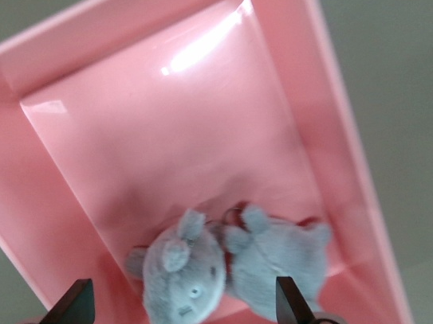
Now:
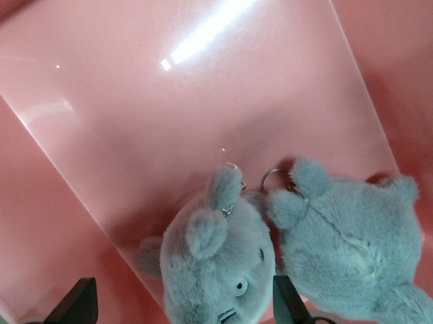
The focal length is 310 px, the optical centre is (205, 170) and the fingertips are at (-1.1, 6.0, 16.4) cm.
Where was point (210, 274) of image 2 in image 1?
[175, 282]
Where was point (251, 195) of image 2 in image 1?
[214, 225]
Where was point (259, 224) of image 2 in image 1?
[215, 249]
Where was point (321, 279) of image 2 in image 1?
[254, 291]
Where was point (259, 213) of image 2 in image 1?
[216, 241]
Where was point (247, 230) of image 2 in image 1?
[204, 254]
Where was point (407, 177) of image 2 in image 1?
[328, 224]
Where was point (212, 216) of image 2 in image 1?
[180, 246]
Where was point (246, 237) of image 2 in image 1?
[203, 259]
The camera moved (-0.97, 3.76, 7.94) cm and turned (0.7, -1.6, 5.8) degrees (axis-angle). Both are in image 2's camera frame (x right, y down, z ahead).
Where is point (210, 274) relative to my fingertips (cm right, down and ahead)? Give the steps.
Match in image 1: (175, 282)
Lens distortion: small
With the camera's turn undone = (175, 282) rotated by (-0.7, 1.6, -5.8) degrees = (195, 288)
Shift in x = 195 - 210 = -15 px
Pixels from centre = 195 - 205 = -10 px
Depth = (focal length * move right - pixels from centre * move ahead) / shift = (310 * (-0.97) - (-10) * 7.94) / (-15) = (-300.7 - (-79.4)) / (-15) = -221.3 / (-15) = 14.8 cm
Right of the camera = (x - centre x) * depth / focal length = (210 - 205) * 14.8 / 310 = 0.2 cm
Down from the camera = (y - centre y) * depth / focal length = (274 - 170) * 14.8 / 310 = 5.0 cm
Offset = (right, down, depth) - fingertips = (0.2, 5.0, 14.8) - (-1.1, 6.0, 16.4) = (1.3, -1.0, -1.6) cm
Is that point where the fingertips would close? maybe
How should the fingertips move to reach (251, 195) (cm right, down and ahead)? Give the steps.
Match in image 1: (214, 225)
Lens distortion: small
With the camera's turn undone = (214, 225) rotated by (-0.7, 1.6, -5.8) degrees = (228, 227)
Shift in y = 227 - 195 = 32 px
Pixels from centre = 227 - 170 = 57 px
Depth = (focal length * move down - pixels from centre * move ahead) / shift = (310 * 3.76 - 57 * 7.94) / 32 = (1165.6 - 452.58) / 32 = 713.02 / 32 = 22.3 cm
Right of the camera = (x - centre x) * depth / focal length = (251 - 205) * 22.3 / 310 = 3.3 cm
Down from the camera = (y - centre y) * depth / focal length = (195 - 170) * 22.3 / 310 = 1.8 cm
Offset = (right, down, depth) - fingertips = (3.3, 1.8, 22.3) - (-1.1, 6.0, 16.4) = (4.4, -4.2, 5.9) cm
Is that point where the fingertips would close? no
